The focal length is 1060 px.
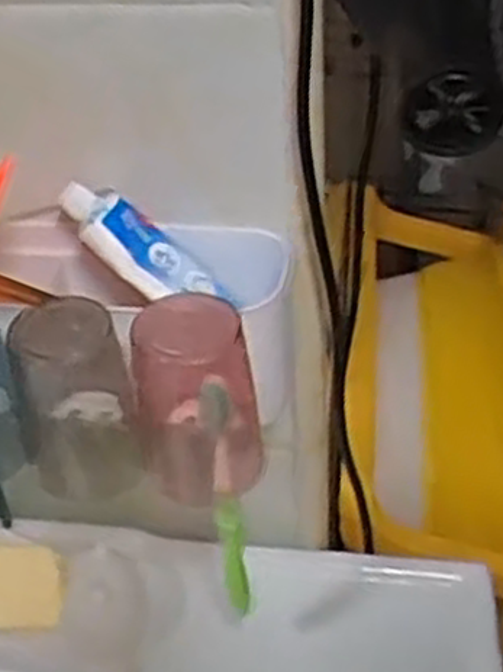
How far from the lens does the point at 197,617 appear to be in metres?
0.720

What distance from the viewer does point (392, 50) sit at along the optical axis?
0.644 meters

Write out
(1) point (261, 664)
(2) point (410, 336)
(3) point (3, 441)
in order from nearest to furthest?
(3) point (3, 441), (1) point (261, 664), (2) point (410, 336)

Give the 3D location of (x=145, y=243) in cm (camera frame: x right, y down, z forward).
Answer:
(-5.9, -5.2, 58.0)

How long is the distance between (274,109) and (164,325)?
128 mm

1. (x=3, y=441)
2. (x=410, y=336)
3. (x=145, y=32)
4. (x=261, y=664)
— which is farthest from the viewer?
(x=410, y=336)

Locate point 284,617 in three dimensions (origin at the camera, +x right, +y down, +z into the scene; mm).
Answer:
(19, 179, 718)

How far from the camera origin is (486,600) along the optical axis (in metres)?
0.726

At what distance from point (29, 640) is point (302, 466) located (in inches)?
7.88

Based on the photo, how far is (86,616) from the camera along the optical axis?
66.1cm

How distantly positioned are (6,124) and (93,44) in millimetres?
76

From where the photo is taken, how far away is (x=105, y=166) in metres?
0.592

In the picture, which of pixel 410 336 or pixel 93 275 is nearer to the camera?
pixel 93 275

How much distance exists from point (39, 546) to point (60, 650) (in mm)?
70

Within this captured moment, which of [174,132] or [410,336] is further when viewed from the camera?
[410,336]

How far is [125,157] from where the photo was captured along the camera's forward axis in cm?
58.6

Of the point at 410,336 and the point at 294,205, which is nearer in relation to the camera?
the point at 294,205

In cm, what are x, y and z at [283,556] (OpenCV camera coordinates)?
(1.9, 14.4, 73.3)

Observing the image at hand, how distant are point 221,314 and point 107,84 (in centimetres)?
14.3

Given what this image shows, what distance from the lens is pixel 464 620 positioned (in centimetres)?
71.8

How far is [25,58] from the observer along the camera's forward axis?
55.3cm

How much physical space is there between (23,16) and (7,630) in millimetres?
366

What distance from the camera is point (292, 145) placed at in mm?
552
